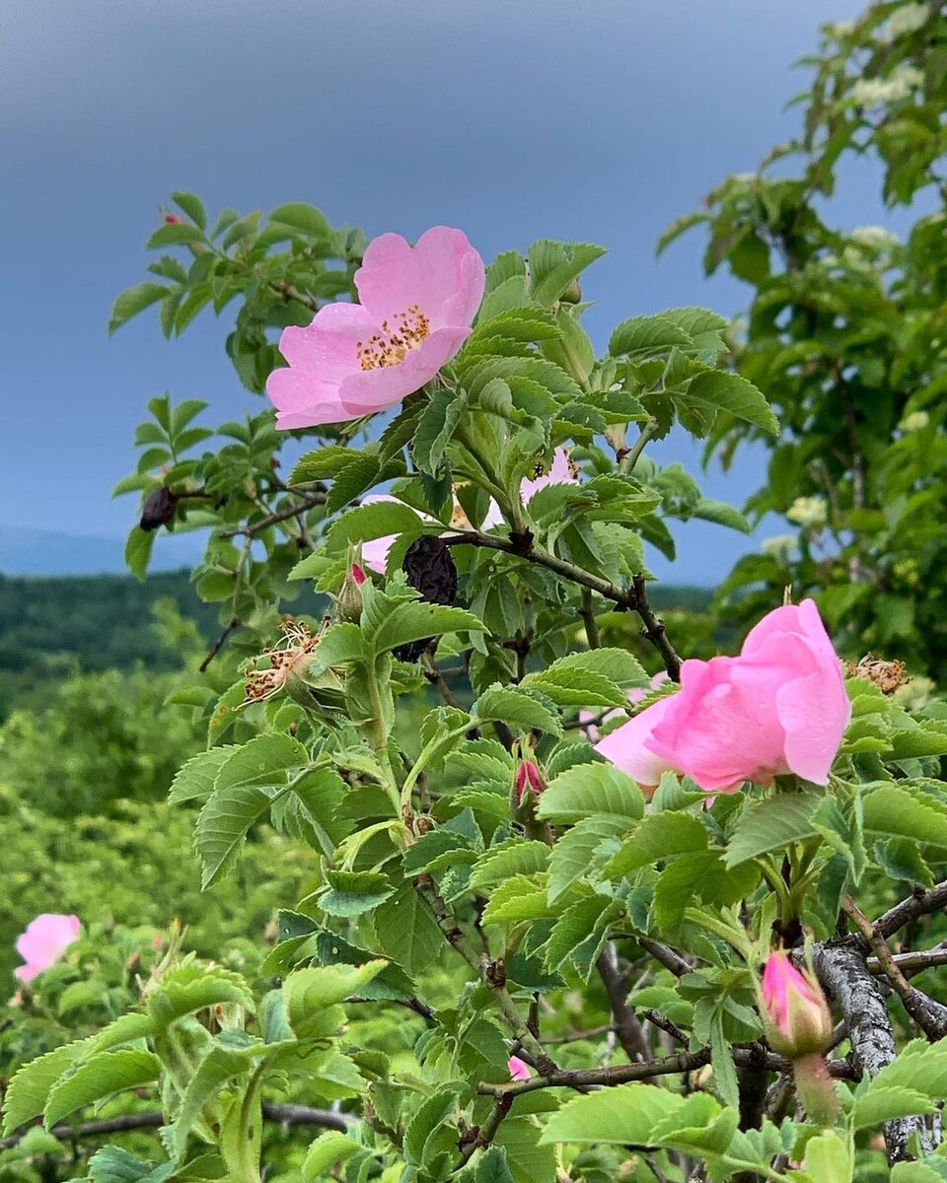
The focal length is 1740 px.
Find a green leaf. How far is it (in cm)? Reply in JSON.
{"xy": [614, 1116], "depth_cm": 24.2}
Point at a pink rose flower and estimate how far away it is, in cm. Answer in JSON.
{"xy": [745, 711], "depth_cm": 27.3}
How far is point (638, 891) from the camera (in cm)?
28.2
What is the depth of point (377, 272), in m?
0.375
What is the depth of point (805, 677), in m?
0.271
